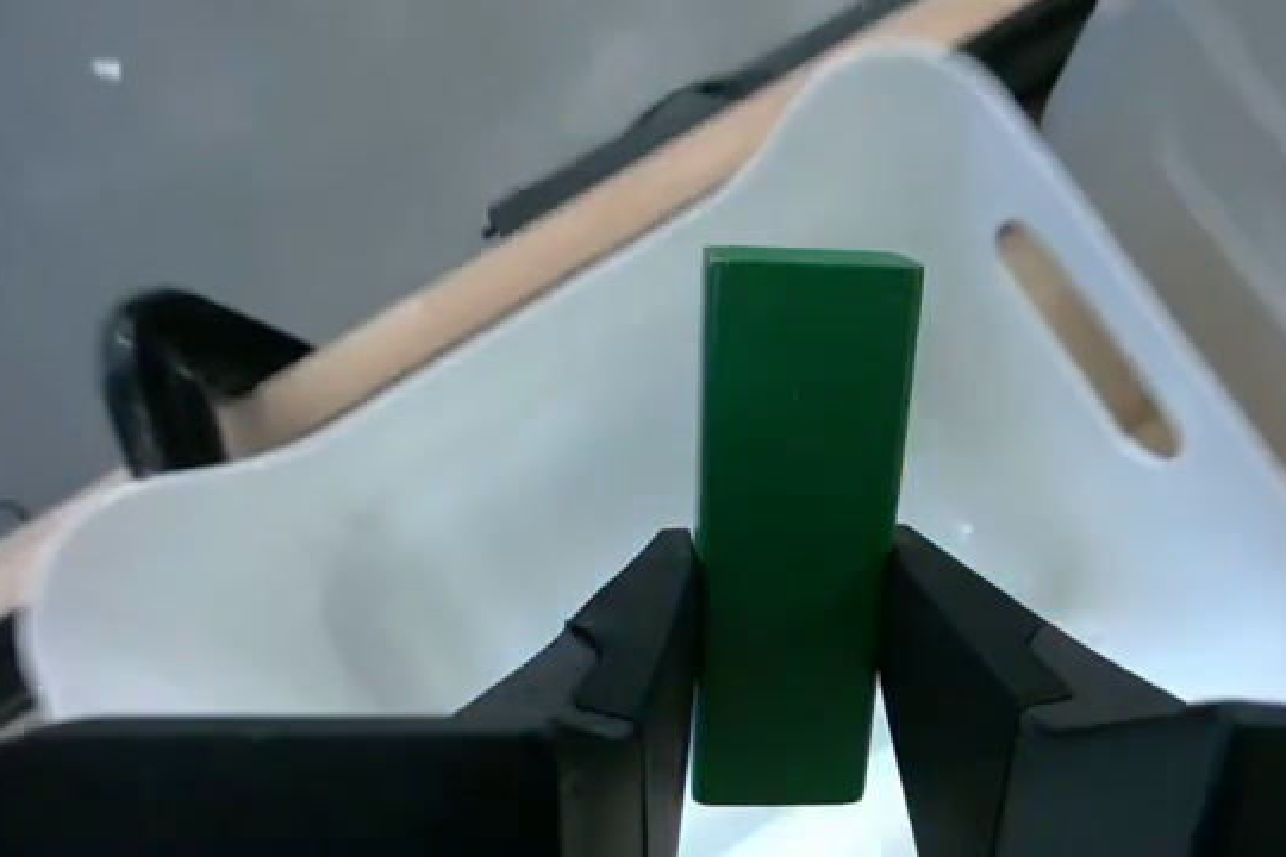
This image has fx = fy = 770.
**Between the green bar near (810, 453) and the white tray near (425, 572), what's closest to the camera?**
green bar

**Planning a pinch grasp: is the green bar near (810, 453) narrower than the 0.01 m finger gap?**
no

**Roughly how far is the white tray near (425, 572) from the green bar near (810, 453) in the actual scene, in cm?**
14.6

